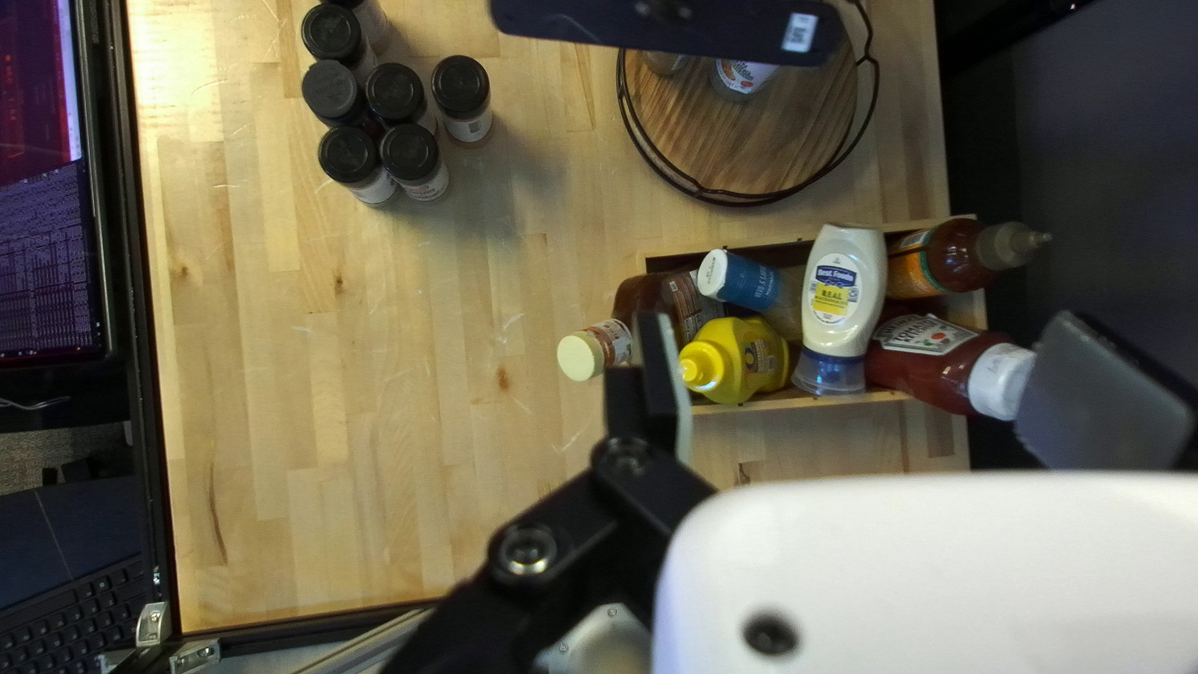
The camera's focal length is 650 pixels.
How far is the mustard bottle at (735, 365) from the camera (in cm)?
52.9
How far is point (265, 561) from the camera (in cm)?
59.6
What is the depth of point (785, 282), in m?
0.555
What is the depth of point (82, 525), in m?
0.774
